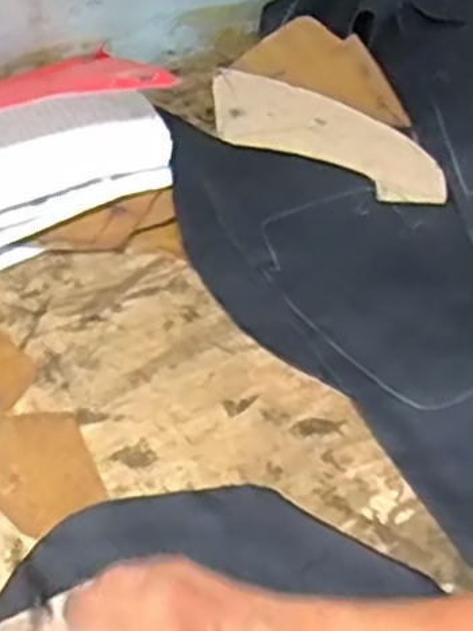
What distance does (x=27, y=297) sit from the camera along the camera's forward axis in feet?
1.678

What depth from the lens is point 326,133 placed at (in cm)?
59.9

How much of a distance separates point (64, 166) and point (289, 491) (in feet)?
0.753

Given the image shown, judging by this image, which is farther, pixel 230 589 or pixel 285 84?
pixel 285 84

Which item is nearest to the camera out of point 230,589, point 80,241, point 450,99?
point 230,589

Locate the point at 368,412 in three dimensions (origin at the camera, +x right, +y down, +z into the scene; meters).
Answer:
(0.069, 0.050, 0.486)

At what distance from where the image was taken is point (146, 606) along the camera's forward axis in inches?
12.74

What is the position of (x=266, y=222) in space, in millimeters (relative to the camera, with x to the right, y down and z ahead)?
(19, -58, 560)

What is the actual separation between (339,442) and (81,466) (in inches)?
5.18

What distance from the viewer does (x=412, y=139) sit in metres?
0.591

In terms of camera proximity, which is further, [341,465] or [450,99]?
[450,99]

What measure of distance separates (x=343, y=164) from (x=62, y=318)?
0.212 metres

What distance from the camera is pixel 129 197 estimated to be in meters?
0.541

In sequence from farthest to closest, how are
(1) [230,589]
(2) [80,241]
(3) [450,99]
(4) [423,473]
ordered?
(3) [450,99] > (2) [80,241] > (4) [423,473] > (1) [230,589]

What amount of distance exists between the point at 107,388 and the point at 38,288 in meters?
0.079

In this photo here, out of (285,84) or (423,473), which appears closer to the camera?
(423,473)

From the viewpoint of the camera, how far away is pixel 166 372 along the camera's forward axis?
1.610 feet

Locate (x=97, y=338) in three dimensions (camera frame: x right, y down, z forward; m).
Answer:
(-0.077, 0.012, 0.501)

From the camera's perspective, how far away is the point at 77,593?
35.8cm

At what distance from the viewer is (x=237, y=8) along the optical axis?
67.7 centimetres

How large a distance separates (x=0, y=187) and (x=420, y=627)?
0.325 m

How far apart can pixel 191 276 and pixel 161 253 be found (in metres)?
0.027

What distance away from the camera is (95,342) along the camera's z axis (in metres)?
0.499
